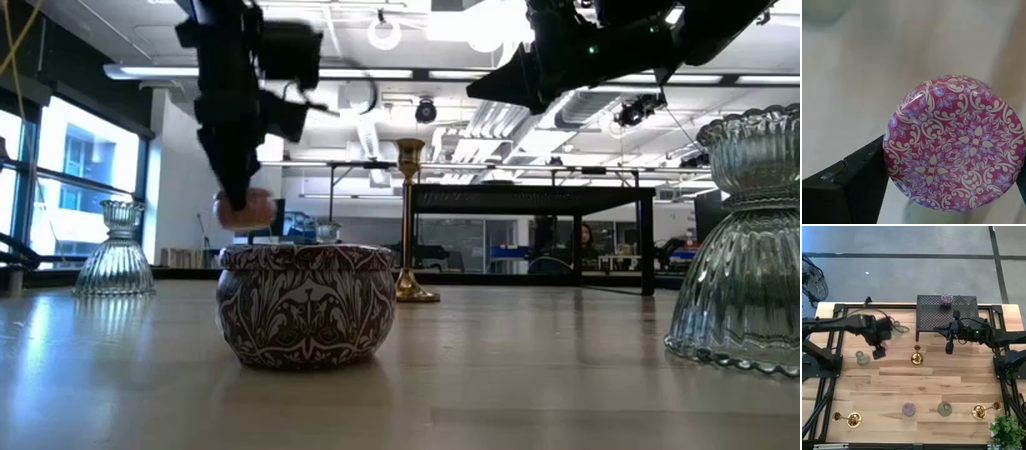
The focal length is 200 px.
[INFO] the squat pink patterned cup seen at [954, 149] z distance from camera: 8.3cm
